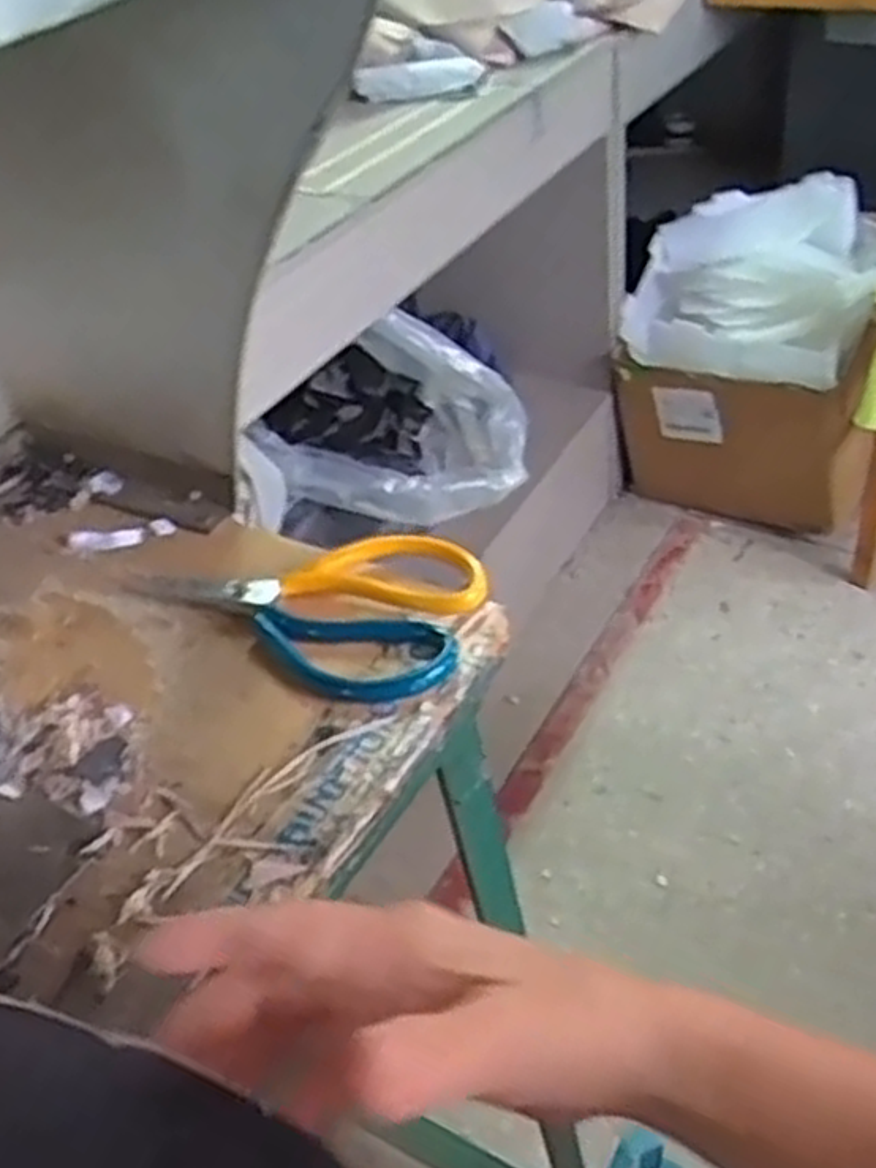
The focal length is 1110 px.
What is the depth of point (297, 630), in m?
0.548
